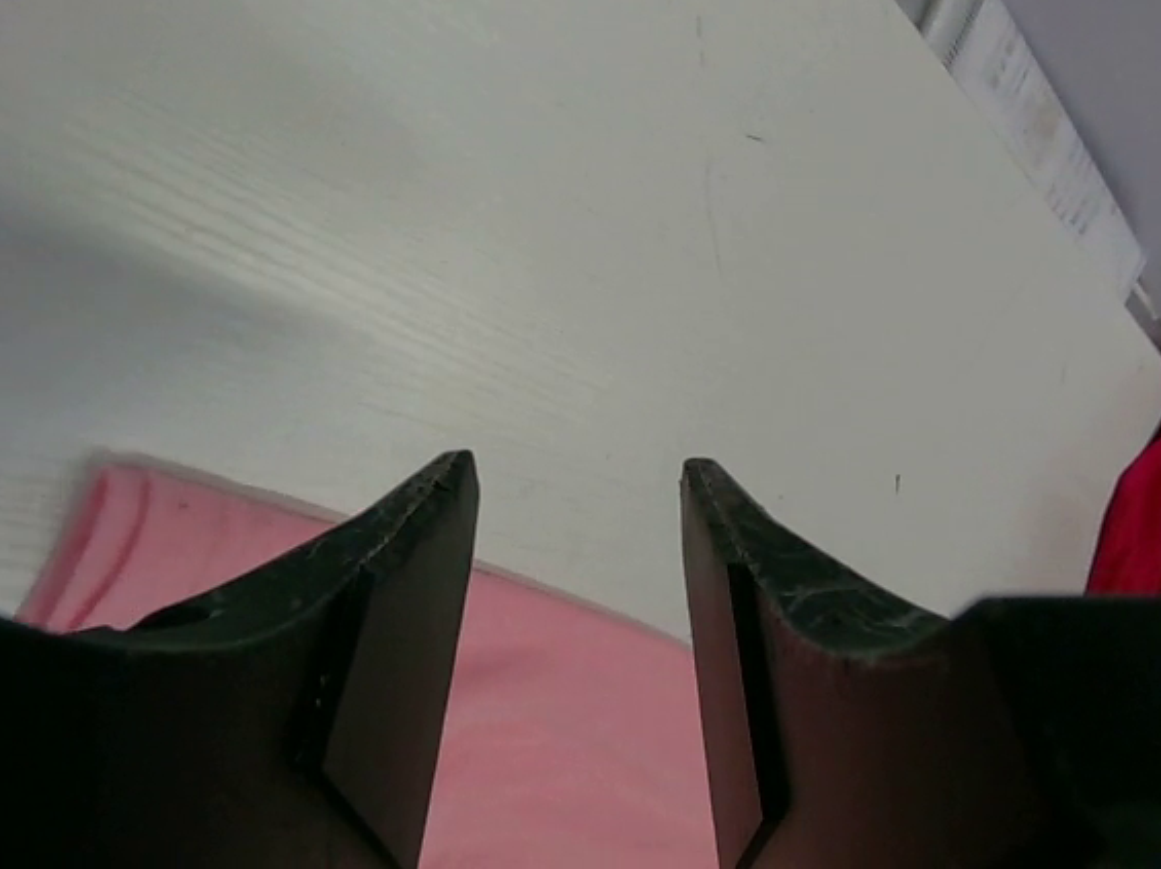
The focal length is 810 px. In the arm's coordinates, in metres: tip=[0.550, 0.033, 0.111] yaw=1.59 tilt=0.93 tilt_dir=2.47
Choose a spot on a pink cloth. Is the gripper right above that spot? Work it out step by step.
Pink cloth: at (572, 767)
Going straight down, the gripper lands at: (376, 393)
Error right in the image ≈ 0.068 m
Error up in the image ≈ -0.152 m
Image right, in the arm's axes = (cos(yaw), sin(yaw)) = (cos(1.59), sin(1.59)) = (-0.019, 1.000)
Image up, in the arm's axes = (-sin(yaw), cos(yaw)) = (-1.000, -0.019)
Move = error right × image right + error up × image up = 0.068 × (-0.019, 1.000) + (-0.152) × (-1.000, -0.019) = (0.151, 0.071) m
New position = tip + move = (0.550, 0.033) + (0.151, 0.071) = (0.701, 0.104) m
Distance to move = √(0.151² + 0.071²) = 0.167 m
Lined up (within 0.02 m)? 0.167 ≥ 0.02, so no
